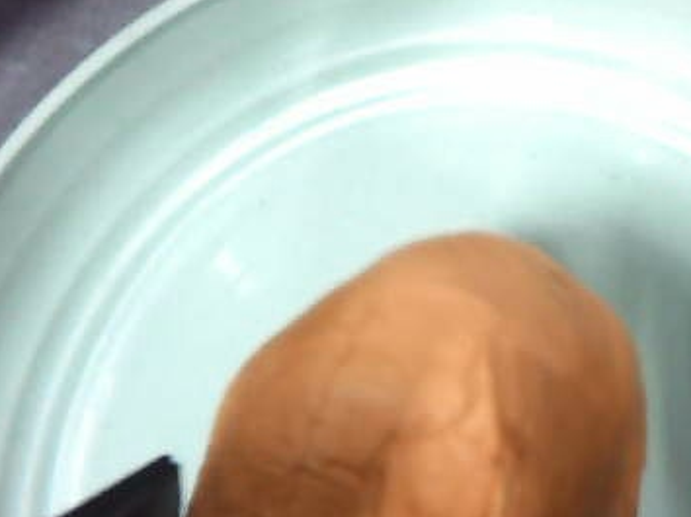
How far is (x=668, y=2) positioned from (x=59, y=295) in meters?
0.120

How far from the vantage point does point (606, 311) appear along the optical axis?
0.104 metres

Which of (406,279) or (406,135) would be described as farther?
(406,135)

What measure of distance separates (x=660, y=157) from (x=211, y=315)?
0.280ft

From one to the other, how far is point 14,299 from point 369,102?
0.248ft

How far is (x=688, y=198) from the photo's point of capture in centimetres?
13.7

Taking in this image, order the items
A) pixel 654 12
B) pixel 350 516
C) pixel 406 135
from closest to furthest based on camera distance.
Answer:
pixel 350 516
pixel 654 12
pixel 406 135

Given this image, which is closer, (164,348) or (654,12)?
(654,12)

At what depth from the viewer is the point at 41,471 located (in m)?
0.172

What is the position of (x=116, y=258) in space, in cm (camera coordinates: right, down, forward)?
(-4.3, 0.0, 17.3)

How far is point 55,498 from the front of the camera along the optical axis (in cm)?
17.2

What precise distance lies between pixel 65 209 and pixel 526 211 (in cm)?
8.5

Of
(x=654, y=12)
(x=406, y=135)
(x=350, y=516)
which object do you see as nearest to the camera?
(x=350, y=516)

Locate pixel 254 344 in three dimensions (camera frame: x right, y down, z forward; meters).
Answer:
(-0.016, 0.016, 0.163)

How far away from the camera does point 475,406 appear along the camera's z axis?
0.284 feet

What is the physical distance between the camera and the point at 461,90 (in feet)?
0.501

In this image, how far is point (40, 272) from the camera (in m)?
0.173

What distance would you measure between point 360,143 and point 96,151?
0.158ft

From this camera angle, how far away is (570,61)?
14.4cm

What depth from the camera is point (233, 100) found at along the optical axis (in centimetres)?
16.5

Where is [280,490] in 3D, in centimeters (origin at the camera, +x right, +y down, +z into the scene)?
(-0.7, 2.4, 9.2)

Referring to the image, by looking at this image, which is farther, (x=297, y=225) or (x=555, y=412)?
(x=297, y=225)

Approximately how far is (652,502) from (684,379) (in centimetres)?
2.0
